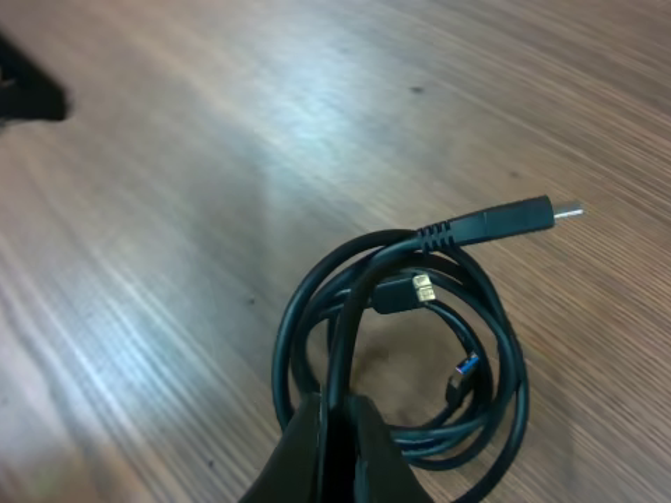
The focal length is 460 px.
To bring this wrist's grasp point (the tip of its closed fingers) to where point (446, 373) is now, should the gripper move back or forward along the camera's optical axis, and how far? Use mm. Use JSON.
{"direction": "forward", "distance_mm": 172}

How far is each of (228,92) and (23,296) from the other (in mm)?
237

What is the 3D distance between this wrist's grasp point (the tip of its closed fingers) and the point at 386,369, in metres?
0.189

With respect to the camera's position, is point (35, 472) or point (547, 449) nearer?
point (547, 449)

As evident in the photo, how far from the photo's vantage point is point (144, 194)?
0.348 m

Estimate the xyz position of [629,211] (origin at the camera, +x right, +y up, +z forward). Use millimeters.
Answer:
(165, 22, 250)

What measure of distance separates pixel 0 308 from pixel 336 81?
13.00 inches

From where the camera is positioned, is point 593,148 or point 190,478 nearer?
point 593,148

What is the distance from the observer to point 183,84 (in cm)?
35.2

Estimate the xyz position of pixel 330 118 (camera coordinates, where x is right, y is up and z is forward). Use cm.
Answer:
(-0.3, 9.2, 31.1)

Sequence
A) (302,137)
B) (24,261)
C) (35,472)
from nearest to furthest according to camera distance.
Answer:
(302,137), (35,472), (24,261)

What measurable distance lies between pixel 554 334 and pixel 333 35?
24.5 centimetres

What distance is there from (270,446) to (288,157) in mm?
194

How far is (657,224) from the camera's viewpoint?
24.5 centimetres

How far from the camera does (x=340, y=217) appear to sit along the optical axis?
300 millimetres

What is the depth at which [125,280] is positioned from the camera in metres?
0.343

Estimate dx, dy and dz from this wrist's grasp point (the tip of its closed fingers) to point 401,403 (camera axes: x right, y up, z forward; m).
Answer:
(0.039, -0.057, 0.177)

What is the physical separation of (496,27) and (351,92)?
0.332 ft

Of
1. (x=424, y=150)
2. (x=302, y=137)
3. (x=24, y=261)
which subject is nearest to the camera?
(x=424, y=150)

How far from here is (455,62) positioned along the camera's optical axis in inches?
11.47

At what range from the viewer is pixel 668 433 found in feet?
0.759

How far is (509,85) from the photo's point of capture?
0.279 m

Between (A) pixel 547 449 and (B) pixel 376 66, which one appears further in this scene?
(B) pixel 376 66

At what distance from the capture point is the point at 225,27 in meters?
0.348

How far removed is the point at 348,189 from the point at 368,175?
0.016m

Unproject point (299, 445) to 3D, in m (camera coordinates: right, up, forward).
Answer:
(-0.005, -0.030, 0.070)

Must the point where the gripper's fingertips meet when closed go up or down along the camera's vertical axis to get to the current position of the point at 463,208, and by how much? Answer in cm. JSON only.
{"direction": "up", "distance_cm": 6.1}
